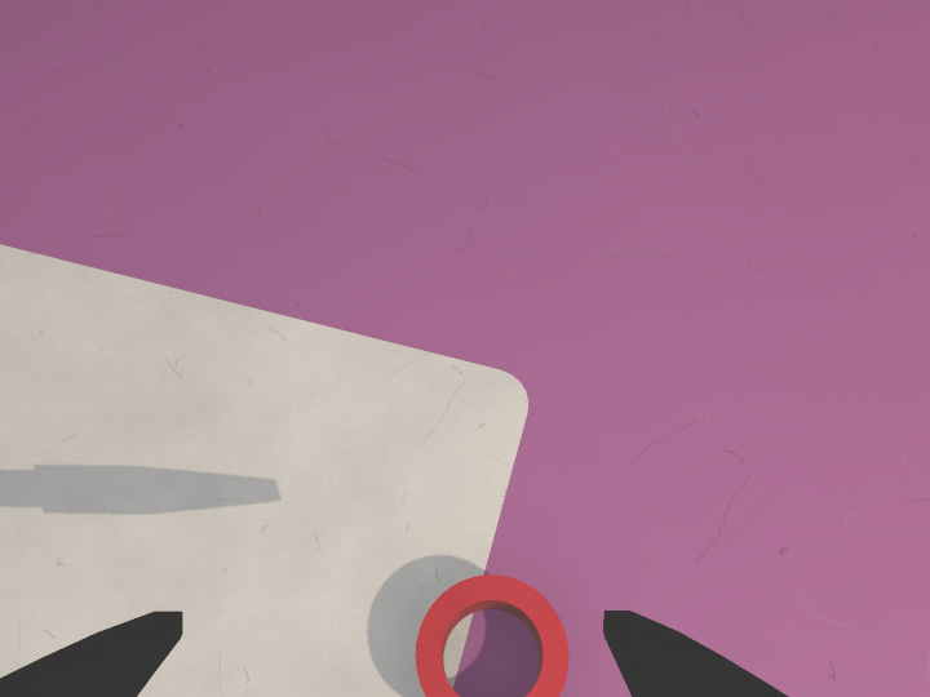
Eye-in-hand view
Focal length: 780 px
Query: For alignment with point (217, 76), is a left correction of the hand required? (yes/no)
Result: Yes.
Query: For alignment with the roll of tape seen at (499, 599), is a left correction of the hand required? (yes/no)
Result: No.
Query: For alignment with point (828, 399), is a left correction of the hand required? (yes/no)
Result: No.
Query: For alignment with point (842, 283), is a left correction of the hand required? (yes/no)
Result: No.
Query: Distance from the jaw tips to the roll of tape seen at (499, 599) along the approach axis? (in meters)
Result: 0.085
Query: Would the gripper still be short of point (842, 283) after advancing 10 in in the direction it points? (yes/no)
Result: No.
